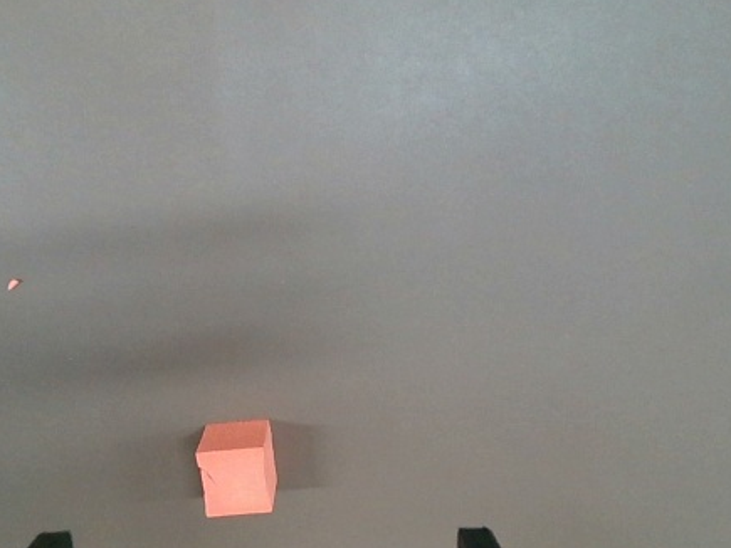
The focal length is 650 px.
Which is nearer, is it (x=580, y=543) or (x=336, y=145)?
(x=336, y=145)

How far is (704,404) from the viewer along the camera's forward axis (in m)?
0.615

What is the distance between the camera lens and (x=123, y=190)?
21.70 inches

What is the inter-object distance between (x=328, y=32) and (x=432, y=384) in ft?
1.041

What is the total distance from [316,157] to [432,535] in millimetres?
381

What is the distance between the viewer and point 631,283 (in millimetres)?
588

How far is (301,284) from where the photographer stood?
1.890 feet

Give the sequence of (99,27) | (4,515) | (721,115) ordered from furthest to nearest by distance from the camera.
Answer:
(4,515)
(721,115)
(99,27)

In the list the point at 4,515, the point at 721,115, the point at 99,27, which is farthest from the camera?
the point at 4,515

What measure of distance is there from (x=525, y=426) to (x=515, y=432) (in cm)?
1.1

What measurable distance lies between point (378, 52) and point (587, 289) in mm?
271

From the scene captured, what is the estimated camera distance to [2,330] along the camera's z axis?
0.573 meters

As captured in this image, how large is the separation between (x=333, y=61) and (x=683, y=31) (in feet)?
0.912

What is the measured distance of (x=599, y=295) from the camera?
0.589 meters

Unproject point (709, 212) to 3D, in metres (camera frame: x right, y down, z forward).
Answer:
(0.290, -0.051, 0.577)

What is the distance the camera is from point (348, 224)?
0.566 meters

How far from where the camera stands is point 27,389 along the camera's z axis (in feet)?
1.921

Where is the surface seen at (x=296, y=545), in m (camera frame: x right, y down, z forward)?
(-0.069, 0.271, 0.634)

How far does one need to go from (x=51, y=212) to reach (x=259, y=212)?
0.185 meters

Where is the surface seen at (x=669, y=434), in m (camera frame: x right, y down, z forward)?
(0.281, 0.150, 0.621)

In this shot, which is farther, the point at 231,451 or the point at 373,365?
the point at 373,365

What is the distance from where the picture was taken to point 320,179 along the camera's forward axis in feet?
1.825

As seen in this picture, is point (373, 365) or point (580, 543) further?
point (580, 543)
